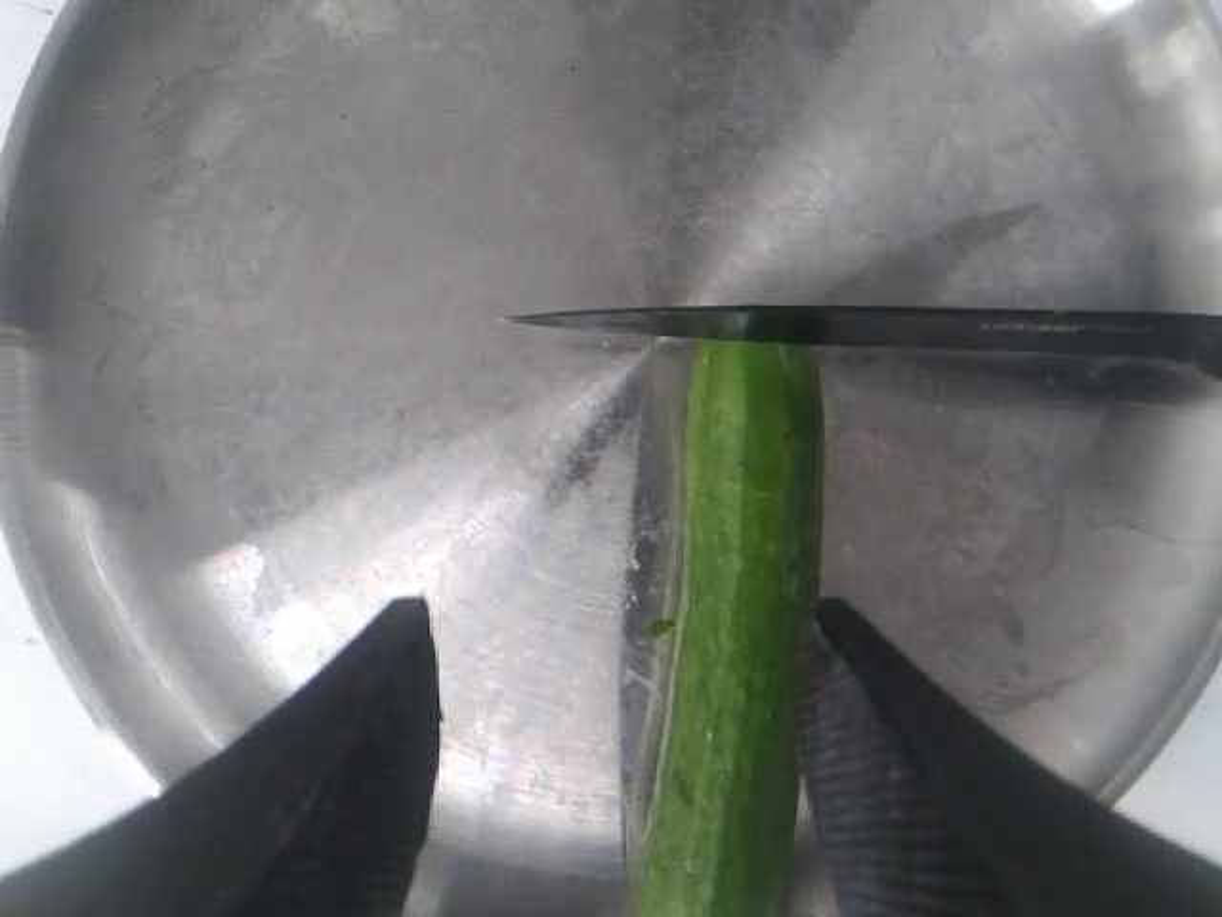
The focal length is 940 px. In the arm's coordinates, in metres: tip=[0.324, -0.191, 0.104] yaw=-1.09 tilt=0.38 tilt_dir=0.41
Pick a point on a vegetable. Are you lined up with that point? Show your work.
Vegetable: at (736, 633)
Where the gripper would land: (605, 572)
Offset right in the picture ~ 0.021 m
Offset up in the picture ~ -0.003 m
Picture right, in the arm's axes = (cos(yaw), sin(yaw)) = (cos(-1.09), sin(-1.09)) = (0.462, -0.887)
Picture up, in the arm's axes = (-sin(yaw), cos(yaw)) = (0.887, 0.462)
Move = offset right * picture right + offset up * picture up = 0.021 * (0.462, -0.887) + (-0.003) * (0.887, 0.462) = (0.007, -0.020) m
Goal = tip + move = (0.324, -0.191) + (0.007, -0.020) = (0.331, -0.211) m
Length of the move = sqrt(0.007**2 + (-0.020)**2) = 0.021 m
Lined up (within 0.02 m)? 0.021 >= 0.02, so no
